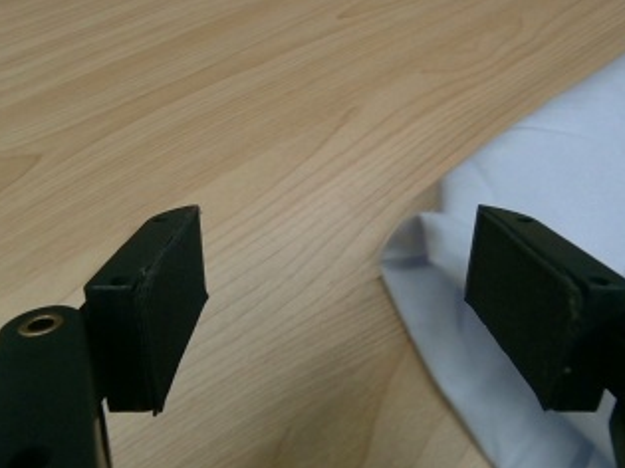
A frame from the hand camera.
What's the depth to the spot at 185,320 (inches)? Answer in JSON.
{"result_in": 3.6}
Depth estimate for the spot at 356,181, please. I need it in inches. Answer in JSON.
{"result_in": 7.3}
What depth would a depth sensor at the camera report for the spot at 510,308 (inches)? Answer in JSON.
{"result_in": 3.5}
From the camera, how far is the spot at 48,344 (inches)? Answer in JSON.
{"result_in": 2.5}
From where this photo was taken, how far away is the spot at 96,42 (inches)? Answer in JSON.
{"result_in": 9.2}
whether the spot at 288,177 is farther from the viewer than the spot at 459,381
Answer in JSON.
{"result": true}
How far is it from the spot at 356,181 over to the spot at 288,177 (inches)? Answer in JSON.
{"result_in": 1.1}
